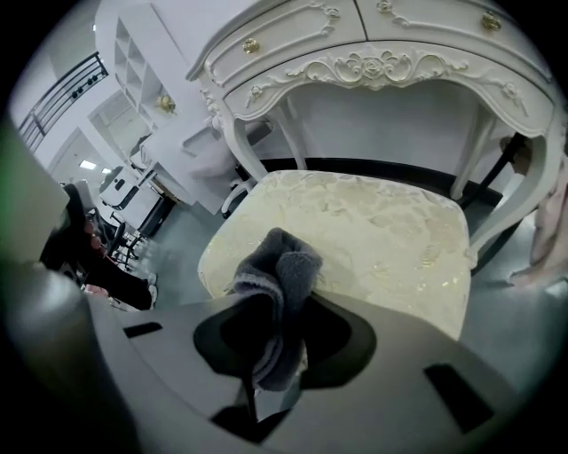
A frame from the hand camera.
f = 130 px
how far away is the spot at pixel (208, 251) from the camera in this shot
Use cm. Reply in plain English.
The range from the camera to the spot at pixel (208, 251) is 19.8cm.
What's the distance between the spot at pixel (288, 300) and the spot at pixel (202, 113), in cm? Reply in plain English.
The distance separating the spot at pixel (288, 300) and the spot at pixel (202, 113) is roughly 121.2cm.
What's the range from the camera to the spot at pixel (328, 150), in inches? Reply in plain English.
From where the picture was taken, the spot at pixel (328, 150) is about 29.6in away.
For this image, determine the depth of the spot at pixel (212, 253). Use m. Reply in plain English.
Seen from the camera, the spot at pixel (212, 253) lies at a depth of 0.190m.
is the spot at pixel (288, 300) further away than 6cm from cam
Yes.
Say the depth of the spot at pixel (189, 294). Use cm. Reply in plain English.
From the viewpoint of this photo, the spot at pixel (189, 294) is 74.5cm away.
